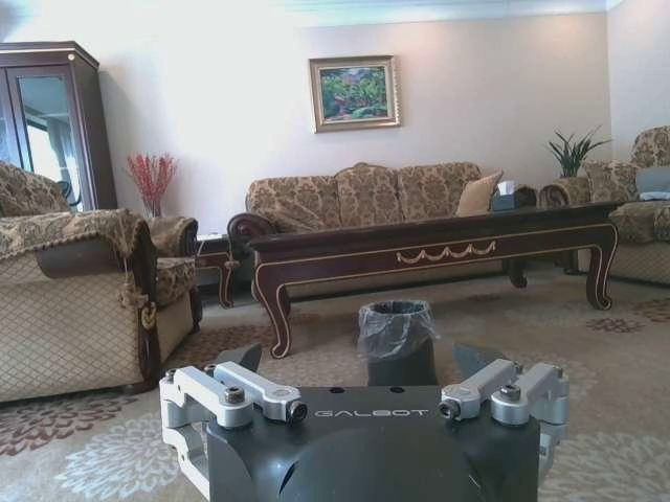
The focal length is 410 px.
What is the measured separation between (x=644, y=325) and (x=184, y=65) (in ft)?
12.318

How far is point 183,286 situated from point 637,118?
4297 millimetres

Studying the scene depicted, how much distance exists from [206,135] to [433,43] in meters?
2.269

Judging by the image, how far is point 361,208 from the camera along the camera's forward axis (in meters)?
3.518

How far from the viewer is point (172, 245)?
215.6 centimetres

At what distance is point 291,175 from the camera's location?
12.321ft

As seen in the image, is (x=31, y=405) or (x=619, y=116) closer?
(x=31, y=405)

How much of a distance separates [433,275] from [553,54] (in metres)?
2.773

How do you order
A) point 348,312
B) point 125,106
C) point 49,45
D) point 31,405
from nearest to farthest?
point 31,405 → point 348,312 → point 49,45 → point 125,106

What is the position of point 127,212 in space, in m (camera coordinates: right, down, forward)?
(-0.706, -0.150, 1.378)

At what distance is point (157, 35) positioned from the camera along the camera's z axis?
3.525m

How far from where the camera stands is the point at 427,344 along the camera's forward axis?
125.2 cm

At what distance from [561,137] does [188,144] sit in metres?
3.438

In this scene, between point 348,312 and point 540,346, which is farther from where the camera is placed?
point 348,312

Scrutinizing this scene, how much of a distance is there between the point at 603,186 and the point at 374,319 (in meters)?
2.250

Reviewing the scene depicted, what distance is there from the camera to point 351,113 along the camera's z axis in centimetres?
377.6

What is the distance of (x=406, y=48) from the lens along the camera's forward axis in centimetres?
381.1

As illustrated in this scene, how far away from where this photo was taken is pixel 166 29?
11.590ft

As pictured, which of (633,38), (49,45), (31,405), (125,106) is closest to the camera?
(31,405)

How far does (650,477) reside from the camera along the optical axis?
797 mm

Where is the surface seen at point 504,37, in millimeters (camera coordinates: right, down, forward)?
(1601, -2119, 3928)

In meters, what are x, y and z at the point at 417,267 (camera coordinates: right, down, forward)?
(0.349, 0.043, 1.804)
